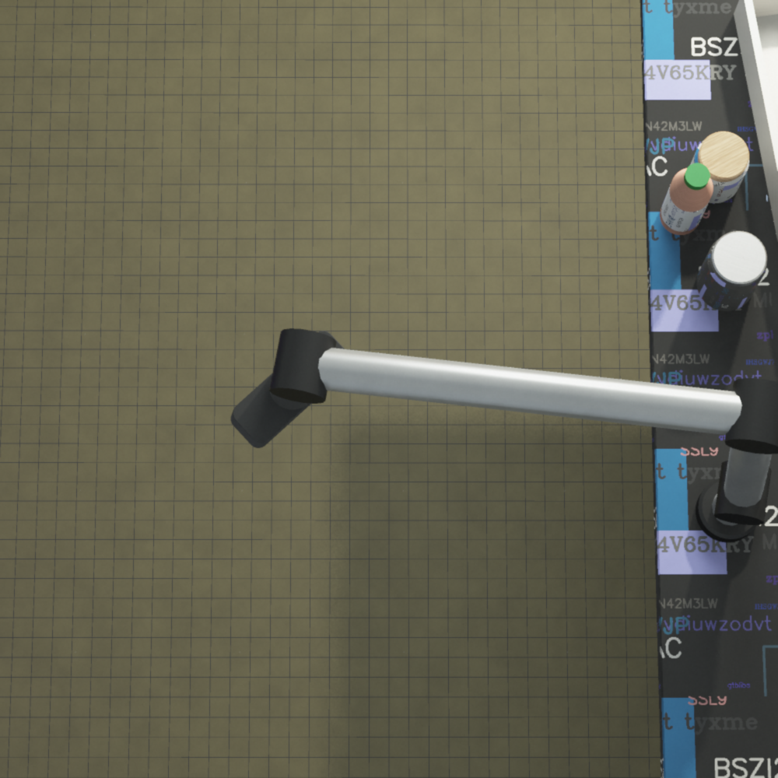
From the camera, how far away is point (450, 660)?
3.641 metres

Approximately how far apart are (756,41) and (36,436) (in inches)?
56.24

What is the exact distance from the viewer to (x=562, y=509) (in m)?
3.696

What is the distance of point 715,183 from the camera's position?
2831 millimetres

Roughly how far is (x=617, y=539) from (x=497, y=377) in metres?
1.408

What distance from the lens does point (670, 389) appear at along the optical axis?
2.312 meters

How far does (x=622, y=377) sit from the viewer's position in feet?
12.290

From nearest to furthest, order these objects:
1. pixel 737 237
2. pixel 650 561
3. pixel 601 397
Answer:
pixel 601 397, pixel 737 237, pixel 650 561

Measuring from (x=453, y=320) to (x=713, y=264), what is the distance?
3.425ft

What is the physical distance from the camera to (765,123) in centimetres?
286.7

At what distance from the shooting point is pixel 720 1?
2968mm

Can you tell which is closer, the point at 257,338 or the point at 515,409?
the point at 515,409

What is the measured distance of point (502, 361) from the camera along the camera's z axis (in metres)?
3.751

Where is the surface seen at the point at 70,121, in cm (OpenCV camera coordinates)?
(-53.4, -44.8, 384.0)

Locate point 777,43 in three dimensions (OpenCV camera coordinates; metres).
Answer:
(0.500, -0.445, 2.952)

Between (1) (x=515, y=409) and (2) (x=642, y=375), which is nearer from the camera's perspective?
(1) (x=515, y=409)

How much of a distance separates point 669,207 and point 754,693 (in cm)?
60.3

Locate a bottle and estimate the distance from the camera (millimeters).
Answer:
[686,199], 2776 millimeters
